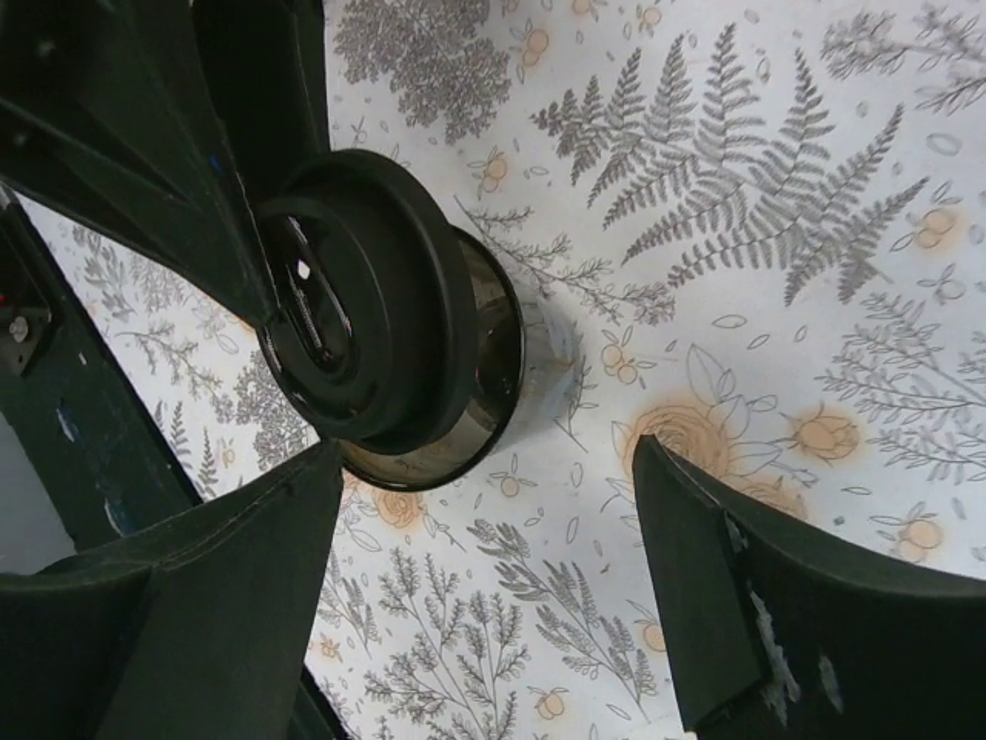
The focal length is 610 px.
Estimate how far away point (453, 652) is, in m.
0.30
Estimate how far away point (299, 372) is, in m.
0.18
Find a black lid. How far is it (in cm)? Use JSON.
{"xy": [372, 353], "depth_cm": 15.4}
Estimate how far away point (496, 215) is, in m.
0.29
